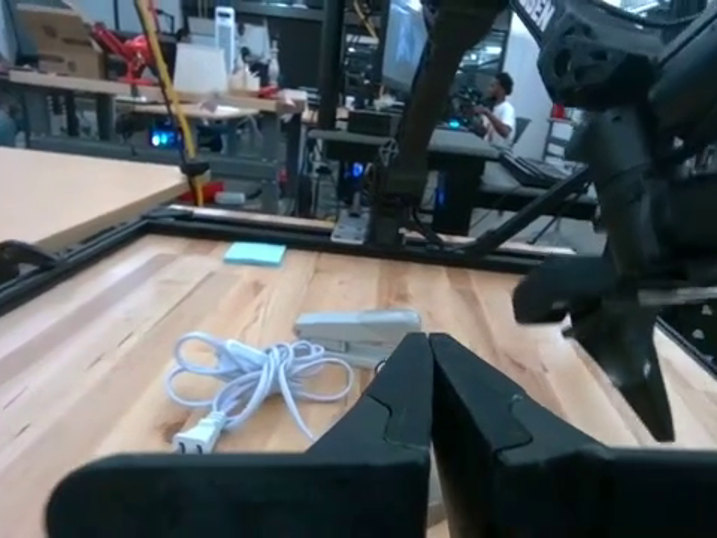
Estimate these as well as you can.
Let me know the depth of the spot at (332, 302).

21.9 in

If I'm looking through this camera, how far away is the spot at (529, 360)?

18.6 in

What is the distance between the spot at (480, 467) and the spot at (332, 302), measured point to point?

19.4 in

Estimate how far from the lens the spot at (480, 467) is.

2.7 in

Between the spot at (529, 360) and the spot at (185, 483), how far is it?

18.9 in

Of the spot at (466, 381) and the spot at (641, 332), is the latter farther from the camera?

yep

